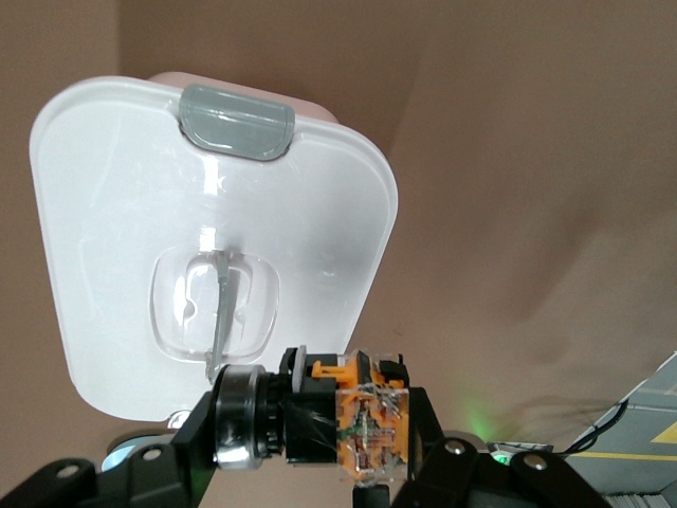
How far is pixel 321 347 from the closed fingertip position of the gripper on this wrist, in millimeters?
207

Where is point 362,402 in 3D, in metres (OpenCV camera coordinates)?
(0.007, 0.047, 0.129)

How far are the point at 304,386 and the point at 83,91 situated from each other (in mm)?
208

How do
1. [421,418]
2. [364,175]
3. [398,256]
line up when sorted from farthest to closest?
1. [398,256]
2. [364,175]
3. [421,418]

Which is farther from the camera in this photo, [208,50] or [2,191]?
[2,191]

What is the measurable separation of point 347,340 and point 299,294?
7.2 centimetres

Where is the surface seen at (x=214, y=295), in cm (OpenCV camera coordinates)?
(-9.8, 3.1, 31.8)

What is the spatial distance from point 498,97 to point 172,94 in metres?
0.313

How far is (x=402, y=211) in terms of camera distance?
1.556 feet

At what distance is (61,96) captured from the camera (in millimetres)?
226

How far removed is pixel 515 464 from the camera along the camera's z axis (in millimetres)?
102

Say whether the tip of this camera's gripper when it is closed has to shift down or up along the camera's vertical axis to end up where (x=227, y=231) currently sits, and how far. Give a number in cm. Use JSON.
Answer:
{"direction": "up", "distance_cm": 7.7}

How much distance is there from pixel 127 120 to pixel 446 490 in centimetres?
23.9

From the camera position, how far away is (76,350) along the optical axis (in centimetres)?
33.4

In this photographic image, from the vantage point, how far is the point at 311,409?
12.9cm

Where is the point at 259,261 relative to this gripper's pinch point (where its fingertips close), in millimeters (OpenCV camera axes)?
(-49, -55, 140)

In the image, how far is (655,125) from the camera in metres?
0.437

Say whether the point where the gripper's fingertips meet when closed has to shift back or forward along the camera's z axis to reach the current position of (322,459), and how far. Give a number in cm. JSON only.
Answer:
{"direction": "back", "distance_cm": 3.2}

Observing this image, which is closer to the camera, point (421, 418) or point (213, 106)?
point (421, 418)

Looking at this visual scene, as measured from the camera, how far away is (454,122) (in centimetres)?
41.6

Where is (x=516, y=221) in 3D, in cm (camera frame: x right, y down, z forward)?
(21.6, -4.2, 50.0)

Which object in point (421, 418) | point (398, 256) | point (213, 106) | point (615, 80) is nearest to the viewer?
point (421, 418)

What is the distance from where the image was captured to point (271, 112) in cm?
24.2

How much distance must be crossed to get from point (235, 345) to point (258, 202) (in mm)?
147

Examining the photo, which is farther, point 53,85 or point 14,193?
point 14,193

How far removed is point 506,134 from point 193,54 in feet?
1.037

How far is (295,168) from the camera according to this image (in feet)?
0.852
